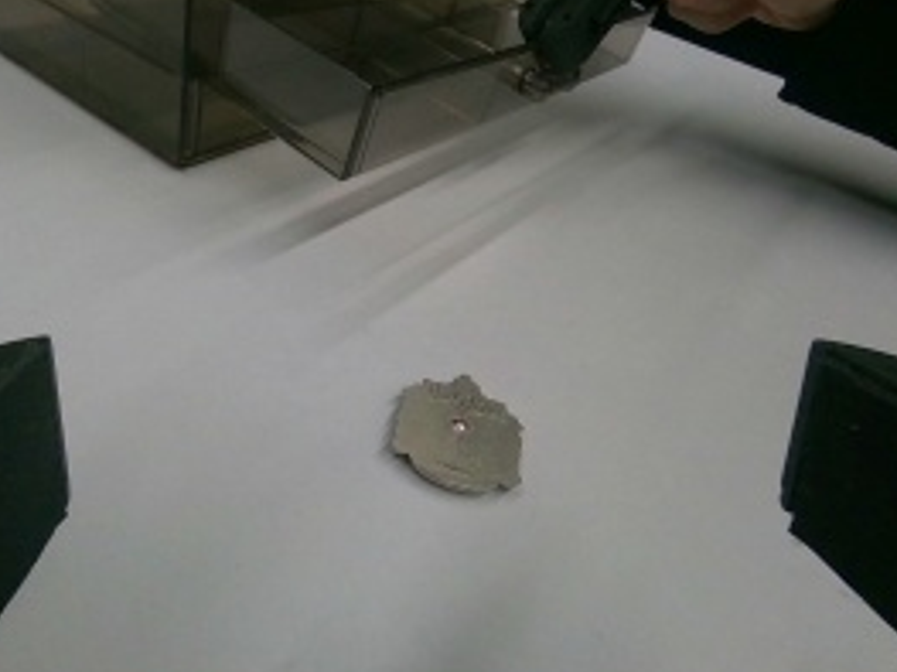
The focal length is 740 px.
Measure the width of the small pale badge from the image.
0.035 m.
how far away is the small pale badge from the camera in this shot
0.195 m.
